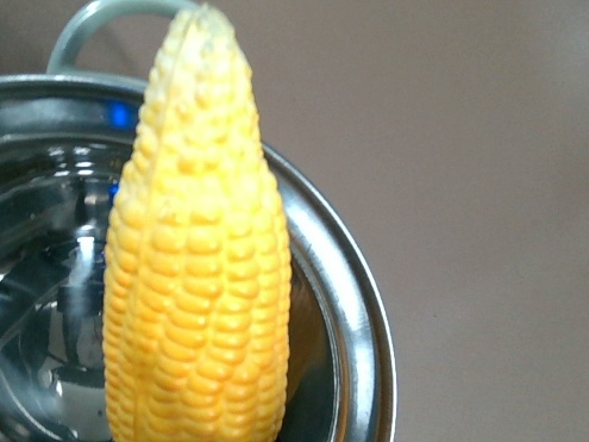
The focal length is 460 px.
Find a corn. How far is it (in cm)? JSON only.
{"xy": [198, 274], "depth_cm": 9.8}
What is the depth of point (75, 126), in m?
0.143
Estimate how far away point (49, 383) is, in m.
0.205
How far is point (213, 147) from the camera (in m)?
0.094
